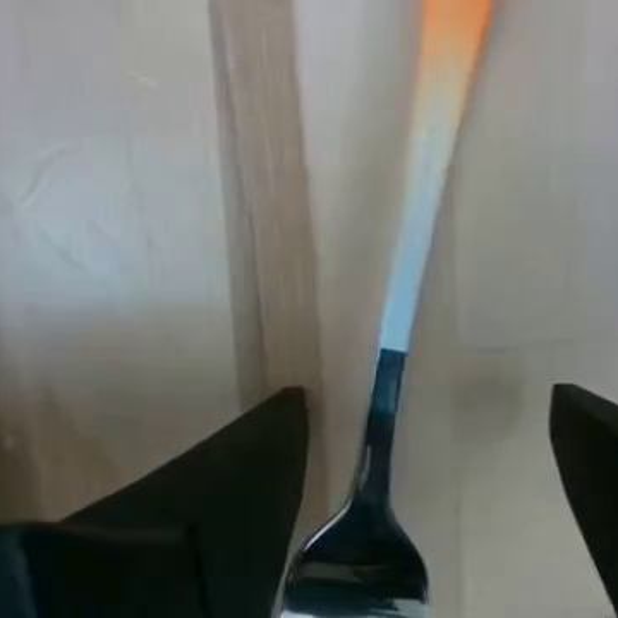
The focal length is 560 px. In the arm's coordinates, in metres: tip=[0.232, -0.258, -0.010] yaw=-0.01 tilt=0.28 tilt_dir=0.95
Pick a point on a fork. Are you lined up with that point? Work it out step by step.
Fork: pixel (390, 404)
Where the gripper would land: (422, 409)
Error right in the image ≈ -0.007 m
Error up in the image ≈ 0.002 m
Image right, in the arm's axes = (cos(yaw), sin(yaw)) = (cos(-0.01), sin(-0.01)) = (1.000, -0.010)
Image up, in the arm's axes = (-sin(yaw), cos(yaw)) = (0.010, 1.000)
Move = error right × image right + error up × image up = -0.007 × (1.000, -0.010) + 0.002 × (0.010, 1.000) = (-0.007, 0.002) m
Goal = tip + move = (0.232, -0.258) + (-0.007, 0.002) = (0.225, -0.256) m
Distance to move = √((-0.007)² + 0.002²) = 0.007 m
Lined up (within 0.02 m)? 0.007 < 0.02, so yes
